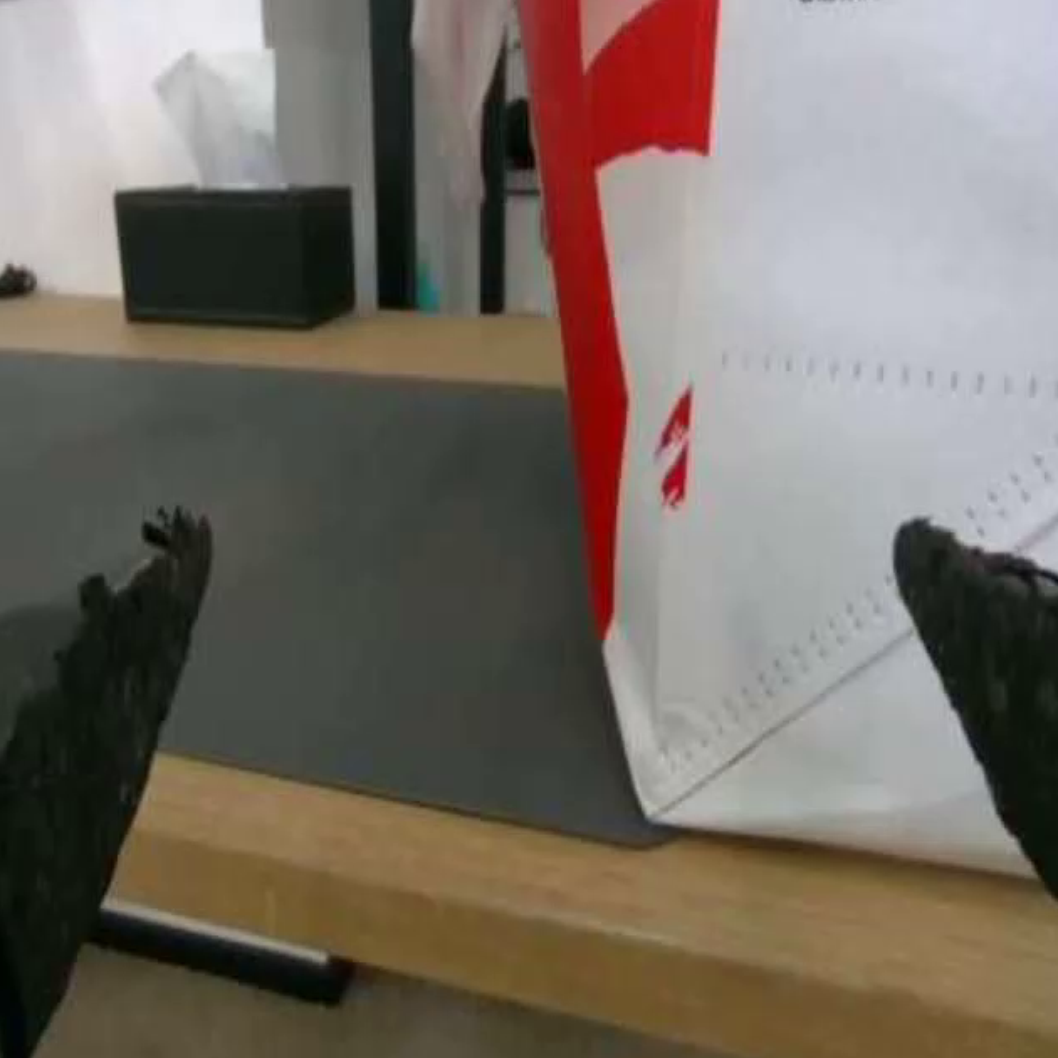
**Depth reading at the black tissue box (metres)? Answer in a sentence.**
The depth is 0.790 m.

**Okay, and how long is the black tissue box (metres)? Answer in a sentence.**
I'd say 0.229 m.

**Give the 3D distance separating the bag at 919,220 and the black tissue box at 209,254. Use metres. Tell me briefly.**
0.720 m or so.

